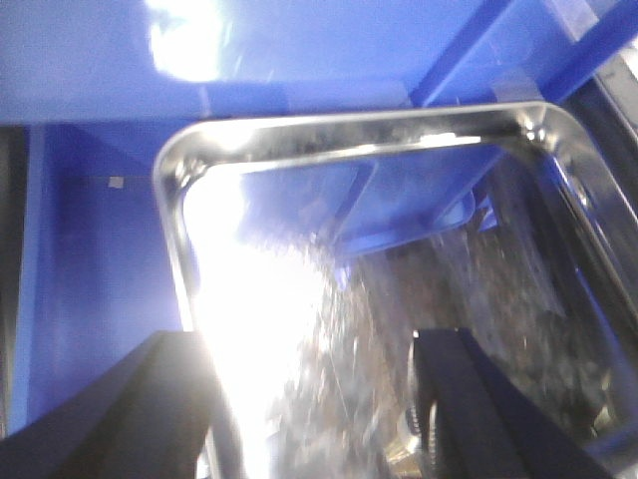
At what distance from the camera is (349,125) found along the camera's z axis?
24.9cm

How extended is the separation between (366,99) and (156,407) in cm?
21.0

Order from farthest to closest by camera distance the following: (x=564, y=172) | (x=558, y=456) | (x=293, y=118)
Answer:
(x=564, y=172), (x=293, y=118), (x=558, y=456)

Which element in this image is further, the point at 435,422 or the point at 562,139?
the point at 562,139

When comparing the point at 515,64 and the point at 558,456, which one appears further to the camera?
the point at 515,64

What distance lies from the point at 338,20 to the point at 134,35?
85 mm

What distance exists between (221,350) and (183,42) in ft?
0.429

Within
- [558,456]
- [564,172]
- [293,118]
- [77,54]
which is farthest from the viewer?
[564,172]

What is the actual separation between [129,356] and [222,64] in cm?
15.1

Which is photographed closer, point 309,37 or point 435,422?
point 435,422

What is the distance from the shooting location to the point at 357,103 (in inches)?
10.44

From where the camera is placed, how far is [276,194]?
27.0 centimetres

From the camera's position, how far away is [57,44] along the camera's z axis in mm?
177

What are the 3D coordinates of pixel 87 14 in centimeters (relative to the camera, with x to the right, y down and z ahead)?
(-7.4, -6.9, 16.9)

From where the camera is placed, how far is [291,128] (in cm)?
23.3

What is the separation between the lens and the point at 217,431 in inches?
7.69

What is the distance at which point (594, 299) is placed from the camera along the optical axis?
29.3 centimetres

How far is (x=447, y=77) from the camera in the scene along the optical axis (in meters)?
0.255

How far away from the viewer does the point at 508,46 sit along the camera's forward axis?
25.4cm

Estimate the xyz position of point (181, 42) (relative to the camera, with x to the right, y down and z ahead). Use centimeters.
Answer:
(-5.0, -7.0, 20.0)

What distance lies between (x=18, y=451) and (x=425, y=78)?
244 mm

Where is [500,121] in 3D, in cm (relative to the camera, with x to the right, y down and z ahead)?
(11.6, -5.7, 29.6)
